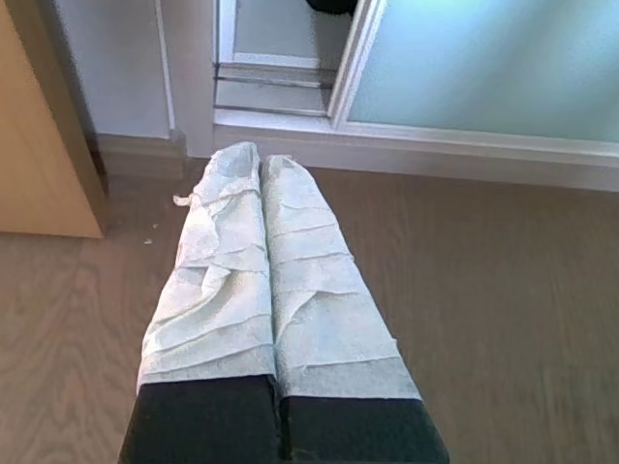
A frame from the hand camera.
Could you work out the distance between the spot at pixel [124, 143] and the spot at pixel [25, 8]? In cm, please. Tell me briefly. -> Straight line: 33.4 centimetres.
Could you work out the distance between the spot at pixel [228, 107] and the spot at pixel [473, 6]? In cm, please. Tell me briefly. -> Straight line: 30.2 centimetres.
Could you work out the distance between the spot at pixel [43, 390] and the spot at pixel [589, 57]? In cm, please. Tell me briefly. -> Straight line: 65.1 centimetres.
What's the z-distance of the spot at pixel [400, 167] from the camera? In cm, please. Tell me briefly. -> Around 82.0 centimetres.
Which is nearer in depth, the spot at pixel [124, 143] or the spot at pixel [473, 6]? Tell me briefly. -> Pretty sure it's the spot at pixel [473, 6].
